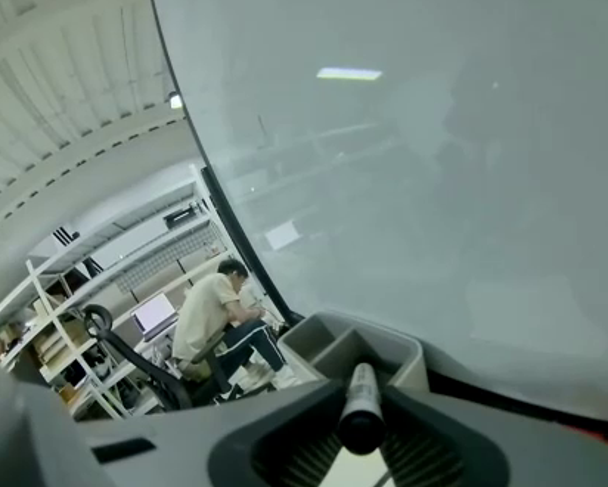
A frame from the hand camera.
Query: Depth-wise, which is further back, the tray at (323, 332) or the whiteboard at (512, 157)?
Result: It's the tray.
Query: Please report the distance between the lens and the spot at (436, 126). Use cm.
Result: Depth: 7.0 centimeters.
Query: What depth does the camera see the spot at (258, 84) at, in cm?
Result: 15.6 centimeters.
